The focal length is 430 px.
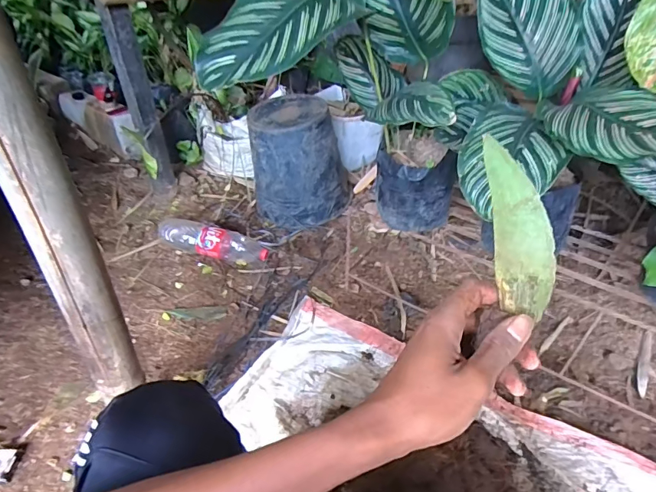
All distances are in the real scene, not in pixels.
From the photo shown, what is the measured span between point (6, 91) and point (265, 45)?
30.2 centimetres

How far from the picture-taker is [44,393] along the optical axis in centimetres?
91.5

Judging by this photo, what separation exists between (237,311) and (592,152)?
2.777 feet

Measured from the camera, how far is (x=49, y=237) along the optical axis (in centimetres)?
46.0

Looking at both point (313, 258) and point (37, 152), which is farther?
point (313, 258)

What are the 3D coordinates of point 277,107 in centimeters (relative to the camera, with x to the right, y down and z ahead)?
(-16.0, -43.3, 133.6)

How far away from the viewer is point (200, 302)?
3.658 feet

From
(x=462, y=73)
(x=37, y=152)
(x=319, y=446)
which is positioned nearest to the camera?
(x=319, y=446)

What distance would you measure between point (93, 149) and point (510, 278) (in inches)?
75.88

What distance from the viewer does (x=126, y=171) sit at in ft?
5.385

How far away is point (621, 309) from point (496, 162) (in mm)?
1061

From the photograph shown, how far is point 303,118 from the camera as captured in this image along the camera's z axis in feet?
4.048

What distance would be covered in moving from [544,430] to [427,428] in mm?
724

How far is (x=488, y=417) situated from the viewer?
0.828 meters

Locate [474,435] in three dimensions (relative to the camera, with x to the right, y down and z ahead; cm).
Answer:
(26.9, 34.7, 78.1)

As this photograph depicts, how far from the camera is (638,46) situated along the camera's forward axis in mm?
516

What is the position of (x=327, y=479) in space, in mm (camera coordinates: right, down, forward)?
(0, 135, 246)

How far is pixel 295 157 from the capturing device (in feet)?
4.053

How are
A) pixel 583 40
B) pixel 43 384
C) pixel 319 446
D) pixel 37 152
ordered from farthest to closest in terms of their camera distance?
pixel 43 384
pixel 583 40
pixel 37 152
pixel 319 446

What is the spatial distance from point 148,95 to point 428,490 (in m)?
1.285

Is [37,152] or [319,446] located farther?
[37,152]

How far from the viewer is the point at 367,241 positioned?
1293mm
